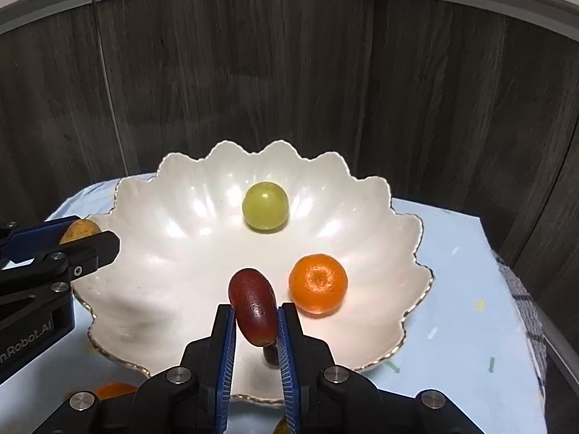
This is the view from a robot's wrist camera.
Input: Going by the image alone, is the green fruit at (266, 200) on the right or the left of the white scalloped bowl at (179, 226)?
Output: Right
Input: For reaching the white scalloped bowl at (179, 226), does the dark red oval fruit at (251, 297) go up or down in the picture?
Output: Up
Input: Up or down in the image: which way must the dark red oval fruit at (251, 297) move to reach the green fruit at (266, 200)?
Output: Up
Input: Does the dark red oval fruit at (251, 297) have to move farther from or closer to the camera to get to the green fruit at (266, 200)?
Output: Farther
Input: Is the dark red oval fruit at (251, 297) at a larger or smaller distance from the camera than the white scalloped bowl at (179, 226)? Say farther or closer.
Output: Closer
Input: Would a finger opening of 70 millimetres be wide enough for the green fruit at (266, 200)? Write 1 for yes and 0 for no.
Output: 1
